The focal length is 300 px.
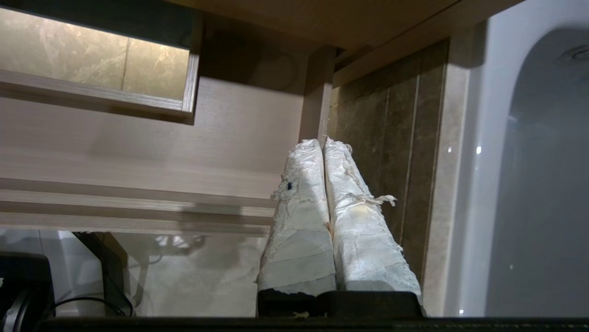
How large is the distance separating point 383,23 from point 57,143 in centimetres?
60.0

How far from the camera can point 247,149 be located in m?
0.660

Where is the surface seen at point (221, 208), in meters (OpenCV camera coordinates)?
(-0.148, 0.080, 0.575)

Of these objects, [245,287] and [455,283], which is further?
[245,287]

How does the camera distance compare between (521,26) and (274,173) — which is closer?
(521,26)

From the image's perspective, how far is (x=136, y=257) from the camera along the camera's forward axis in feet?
2.733

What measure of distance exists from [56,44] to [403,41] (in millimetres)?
802

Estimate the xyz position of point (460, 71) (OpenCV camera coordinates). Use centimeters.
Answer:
(25.4, -14.9, 45.6)

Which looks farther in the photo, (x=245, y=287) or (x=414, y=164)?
(x=245, y=287)

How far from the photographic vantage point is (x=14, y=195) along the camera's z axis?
1.488ft

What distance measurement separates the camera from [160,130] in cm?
59.6

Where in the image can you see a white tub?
(528,184)

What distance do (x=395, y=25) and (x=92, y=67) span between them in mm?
735

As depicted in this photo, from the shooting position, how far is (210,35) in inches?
24.14

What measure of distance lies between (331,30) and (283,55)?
22.4cm

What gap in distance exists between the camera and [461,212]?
0.453m

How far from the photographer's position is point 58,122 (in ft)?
1.754

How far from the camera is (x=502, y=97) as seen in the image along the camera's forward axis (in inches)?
18.29
